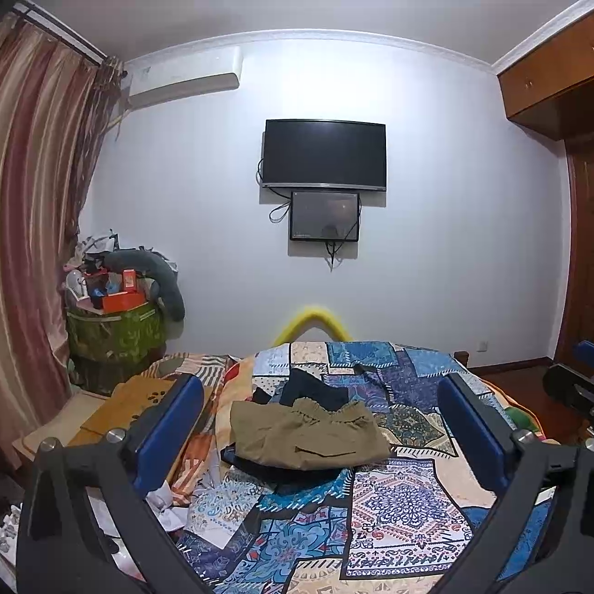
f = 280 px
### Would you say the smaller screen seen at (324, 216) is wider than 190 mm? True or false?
true

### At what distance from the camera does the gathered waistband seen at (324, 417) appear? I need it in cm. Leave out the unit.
60

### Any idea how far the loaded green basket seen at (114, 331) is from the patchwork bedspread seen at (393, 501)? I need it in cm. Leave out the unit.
153

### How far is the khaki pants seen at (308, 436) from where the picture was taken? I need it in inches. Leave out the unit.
21

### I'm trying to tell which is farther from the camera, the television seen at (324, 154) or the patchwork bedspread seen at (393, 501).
television

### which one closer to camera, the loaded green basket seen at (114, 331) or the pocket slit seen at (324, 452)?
pocket slit

